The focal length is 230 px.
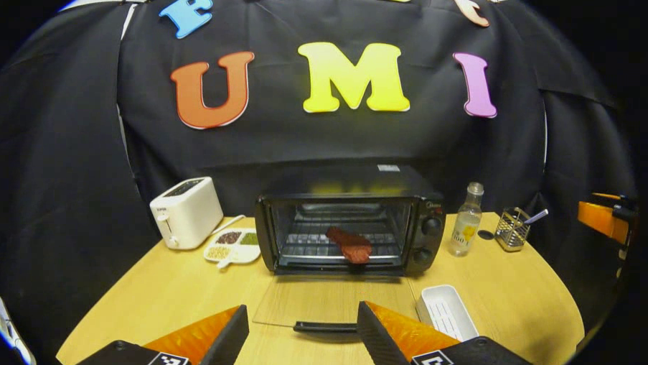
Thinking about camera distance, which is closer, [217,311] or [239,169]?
[217,311]

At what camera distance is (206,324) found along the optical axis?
9.1 cm

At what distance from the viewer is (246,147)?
26.85 inches

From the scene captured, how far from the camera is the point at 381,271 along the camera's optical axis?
0.384 meters

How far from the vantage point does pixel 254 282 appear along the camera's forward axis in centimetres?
39.5

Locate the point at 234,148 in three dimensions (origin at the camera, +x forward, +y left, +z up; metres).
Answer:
(0.679, 0.279, 0.129)

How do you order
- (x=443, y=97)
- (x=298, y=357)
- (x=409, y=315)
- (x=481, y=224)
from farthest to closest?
(x=443, y=97), (x=481, y=224), (x=409, y=315), (x=298, y=357)

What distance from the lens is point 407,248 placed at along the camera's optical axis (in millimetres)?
374

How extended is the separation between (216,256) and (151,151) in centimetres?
52.5

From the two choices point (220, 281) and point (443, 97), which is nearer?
point (220, 281)

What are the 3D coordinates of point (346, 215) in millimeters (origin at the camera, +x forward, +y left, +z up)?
(571, -59, -95)

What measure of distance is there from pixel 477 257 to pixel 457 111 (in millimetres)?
524

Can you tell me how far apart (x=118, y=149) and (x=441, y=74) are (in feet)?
3.647

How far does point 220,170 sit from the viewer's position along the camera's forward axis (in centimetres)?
69.4

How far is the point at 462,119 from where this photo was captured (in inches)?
25.80

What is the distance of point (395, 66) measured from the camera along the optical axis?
0.625 meters

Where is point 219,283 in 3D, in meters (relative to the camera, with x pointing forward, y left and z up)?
(0.386, 0.211, -0.228)

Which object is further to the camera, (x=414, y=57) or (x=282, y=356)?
(x=414, y=57)

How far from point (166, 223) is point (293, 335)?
40.5 cm

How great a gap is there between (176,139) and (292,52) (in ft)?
1.627

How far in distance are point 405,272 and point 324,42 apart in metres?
0.752

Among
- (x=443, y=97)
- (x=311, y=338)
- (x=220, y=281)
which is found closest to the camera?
(x=311, y=338)

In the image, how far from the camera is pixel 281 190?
39.2 cm
